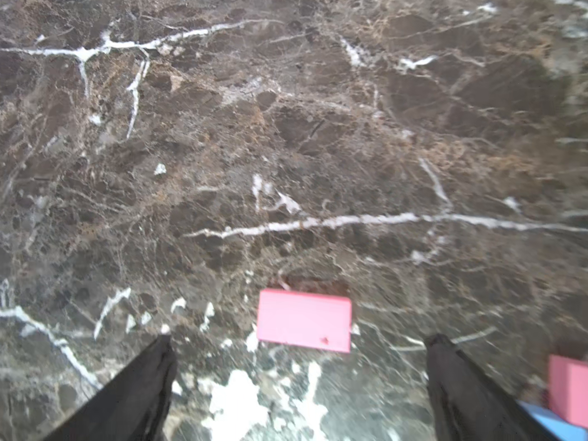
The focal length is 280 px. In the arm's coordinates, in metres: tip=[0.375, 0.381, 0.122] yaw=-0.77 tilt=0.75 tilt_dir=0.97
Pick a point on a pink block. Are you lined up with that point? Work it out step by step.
Pink block: at (304, 327)
Spot straight below the gripper: (321, 317)
Offset right in the image ~ -0.011 m
Offset up in the image ~ -0.005 m
Image right, in the arm's axes = (cos(yaw), sin(yaw)) = (cos(-0.77), sin(-0.77)) = (0.718, -0.696)
Image up, in the arm's axes = (-sin(yaw), cos(yaw)) = (0.696, 0.718)
Move = offset right * image right + offset up * image up = -0.011 * (0.718, -0.696) + (-0.005) * (0.696, 0.718) = (-0.011, 0.004) m
Goal = tip + move = (0.375, 0.381) + (-0.011, 0.004) = (0.364, 0.385) m
Distance to move = sqrt((-0.011)**2 + 0.004**2) = 0.012 m
Lined up (within 0.02 m)? 0.012 < 0.02, so yes
